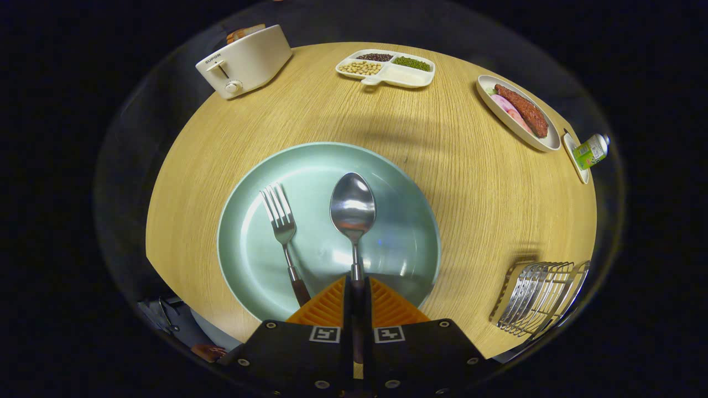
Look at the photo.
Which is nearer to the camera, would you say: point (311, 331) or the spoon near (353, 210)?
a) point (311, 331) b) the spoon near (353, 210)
a) point (311, 331)
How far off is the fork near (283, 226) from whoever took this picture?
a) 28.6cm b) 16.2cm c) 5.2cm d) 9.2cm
b) 16.2cm
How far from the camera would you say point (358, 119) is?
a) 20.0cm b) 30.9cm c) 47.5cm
a) 20.0cm
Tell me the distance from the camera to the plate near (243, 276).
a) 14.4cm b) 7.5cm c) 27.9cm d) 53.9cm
a) 14.4cm
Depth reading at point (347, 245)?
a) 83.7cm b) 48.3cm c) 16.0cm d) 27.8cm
c) 16.0cm
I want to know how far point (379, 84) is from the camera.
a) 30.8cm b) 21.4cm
b) 21.4cm
